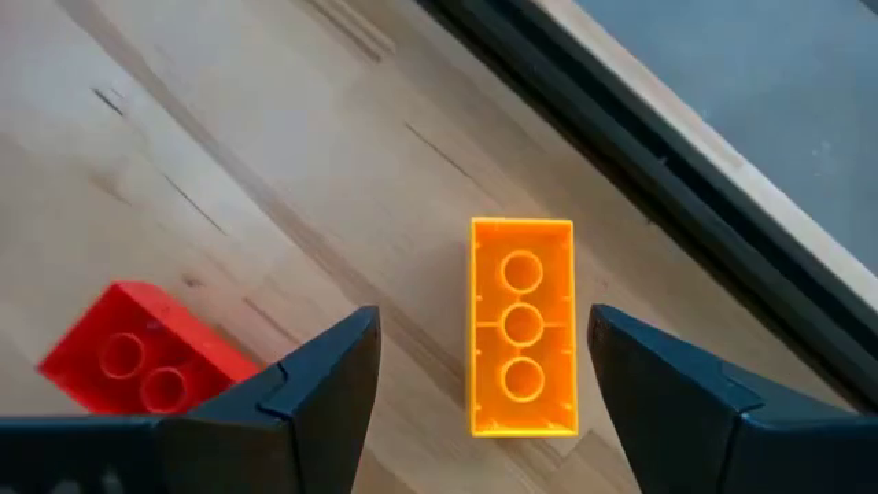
Q1. From the wrist cam's point of view, where is the red block @ (x=139, y=361) relative to the gripper's aim, horizontally and vertically? Report lengths in millimeters. Reply in plain English.
A1. The sideways and vertical offset from the gripper's axis to the red block @ (x=139, y=361) is 99 mm to the left and 19 mm down.

Q2. The orange block @ (x=523, y=301): left or right of the hand? Reply in plain English.
A2. To center on the orange block @ (x=523, y=301), the arm must translate right.

Q3. How far must I push the gripper forward so the fingertips line up with the red block @ (x=139, y=361)? Report lengths in millimeters. Reply in plain English.
A3. Projected onto the approach axis, the distance from the fingertips to the red block @ (x=139, y=361) comes to 12 mm.

